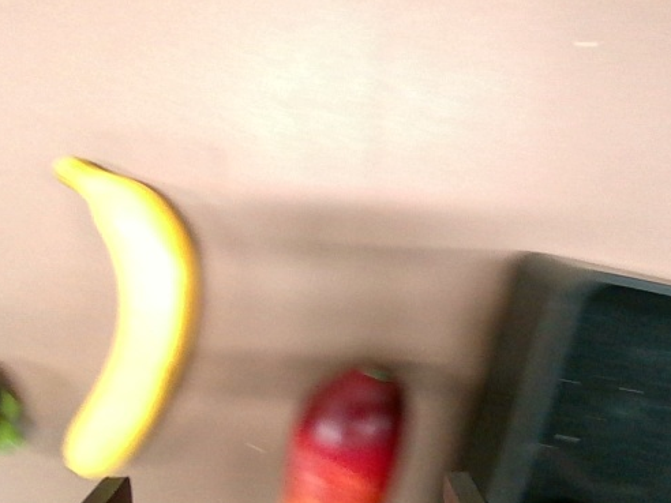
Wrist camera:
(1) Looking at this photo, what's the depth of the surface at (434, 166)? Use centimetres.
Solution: 29.2 cm
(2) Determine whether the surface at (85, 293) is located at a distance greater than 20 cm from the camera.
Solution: Yes
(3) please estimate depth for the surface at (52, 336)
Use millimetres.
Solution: 319 mm
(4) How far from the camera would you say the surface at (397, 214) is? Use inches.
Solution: 11.7 in
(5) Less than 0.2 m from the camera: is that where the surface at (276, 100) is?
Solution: No
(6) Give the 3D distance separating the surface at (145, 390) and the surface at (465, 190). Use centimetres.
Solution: 20.9 cm
